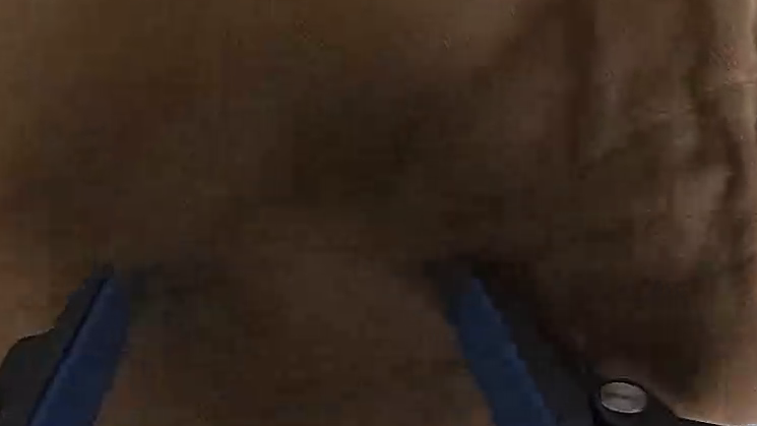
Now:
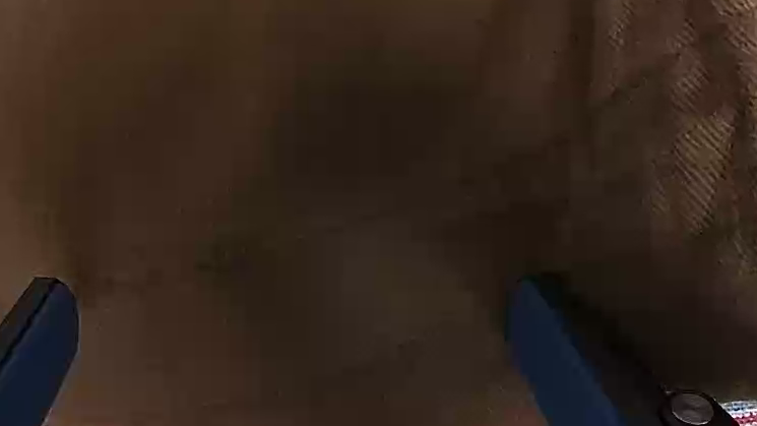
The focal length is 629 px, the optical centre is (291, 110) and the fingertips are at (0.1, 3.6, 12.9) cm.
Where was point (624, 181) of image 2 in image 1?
[609, 233]
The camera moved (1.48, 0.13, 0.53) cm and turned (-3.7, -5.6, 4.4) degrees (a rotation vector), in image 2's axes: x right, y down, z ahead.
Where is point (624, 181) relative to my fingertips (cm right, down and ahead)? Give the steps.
Same point in image 1: (609, 233)
Lens distortion: too large to triangulate
Depth by eye ≈ 7.9 cm
Right of the camera ≈ 4.7 cm
Down from the camera ≈ 1.0 cm
Offset = (right, down, depth) - fingertips = (4.7, 1.0, 7.9) - (0.1, 3.6, 12.9) = (4.6, -2.6, -5.0) cm
Is that point where the fingertips would close? no
